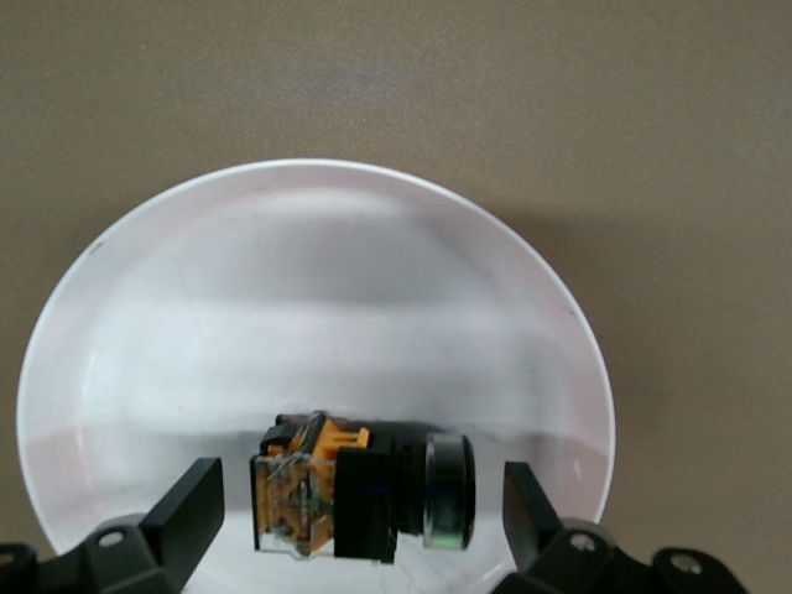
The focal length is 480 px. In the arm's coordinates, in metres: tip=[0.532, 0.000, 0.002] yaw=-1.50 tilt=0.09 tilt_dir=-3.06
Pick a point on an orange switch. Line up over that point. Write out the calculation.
Orange switch: at (328, 489)
Where the gripper would land: (367, 473)
Gap right in the image ≈ -0.010 m
Gap up in the image ≈ 0.009 m (measured parallel to the ground, though from here the point appears below the landing spot)
Image right, in the arm's axes = (cos(yaw), sin(yaw)) = (cos(-1.50), sin(-1.50)) = (0.071, -0.997)
Image up, in the arm's axes = (-sin(yaw), cos(yaw)) = (0.997, 0.071)
Move = gap right × image right + gap up × image up = -0.010 × (0.071, -0.997) + 0.009 × (0.997, 0.071) = (0.008, 0.011) m
New position = tip + move = (0.532, 0.000) + (0.008, 0.011) = (0.540, 0.011) m
Length of the move = √(0.008² + 0.011²) = 0.014 m
Already lined up (within 0.02 m)? 0.014 < 0.02, so yes
